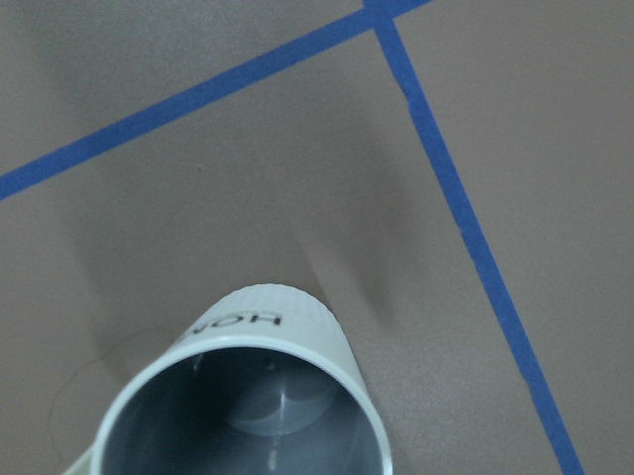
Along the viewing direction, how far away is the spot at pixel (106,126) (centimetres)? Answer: Estimated at 21.4 cm.
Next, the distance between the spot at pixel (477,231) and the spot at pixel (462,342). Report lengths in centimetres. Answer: About 5.6 cm apart.
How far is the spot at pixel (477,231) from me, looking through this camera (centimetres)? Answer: I'd say 22.3 cm.
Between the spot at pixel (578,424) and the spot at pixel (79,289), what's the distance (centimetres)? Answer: Somewhere around 25.6 cm.
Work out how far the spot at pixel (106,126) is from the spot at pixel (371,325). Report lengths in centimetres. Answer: Around 15.8 cm, point to point.
